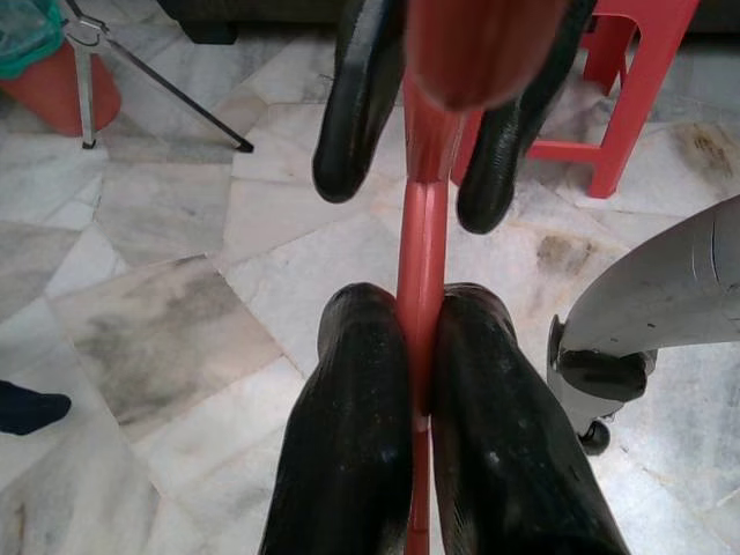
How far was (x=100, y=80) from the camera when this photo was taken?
1.063m

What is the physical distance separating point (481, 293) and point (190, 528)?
0.847m

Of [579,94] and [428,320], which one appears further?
[579,94]

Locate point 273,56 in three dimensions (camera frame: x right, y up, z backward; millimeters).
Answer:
(-273, 577, -1206)

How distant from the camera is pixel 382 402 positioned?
6.2 cm

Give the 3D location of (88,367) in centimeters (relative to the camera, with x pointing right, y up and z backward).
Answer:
(-55.1, -16.4, -88.6)

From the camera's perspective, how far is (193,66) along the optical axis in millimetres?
1210

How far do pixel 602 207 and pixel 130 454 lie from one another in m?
1.001

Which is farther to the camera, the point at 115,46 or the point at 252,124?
the point at 252,124

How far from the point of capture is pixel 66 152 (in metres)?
1.113

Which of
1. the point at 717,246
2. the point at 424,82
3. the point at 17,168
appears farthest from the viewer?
the point at 17,168

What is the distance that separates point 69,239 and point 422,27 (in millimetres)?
1157

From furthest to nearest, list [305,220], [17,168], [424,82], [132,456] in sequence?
[17,168] > [305,220] > [132,456] > [424,82]

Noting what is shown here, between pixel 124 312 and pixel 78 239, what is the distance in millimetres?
225

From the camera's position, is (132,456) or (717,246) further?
(132,456)

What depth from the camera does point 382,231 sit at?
96.1 centimetres

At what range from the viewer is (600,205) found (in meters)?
0.952

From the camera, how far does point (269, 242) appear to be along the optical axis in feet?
3.179

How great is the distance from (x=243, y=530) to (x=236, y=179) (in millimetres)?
692

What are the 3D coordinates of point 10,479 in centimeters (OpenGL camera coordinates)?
(-64.4, -34.7, -82.0)

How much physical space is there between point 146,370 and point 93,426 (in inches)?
5.04

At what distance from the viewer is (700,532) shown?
2.279 feet

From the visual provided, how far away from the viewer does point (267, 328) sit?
891 mm
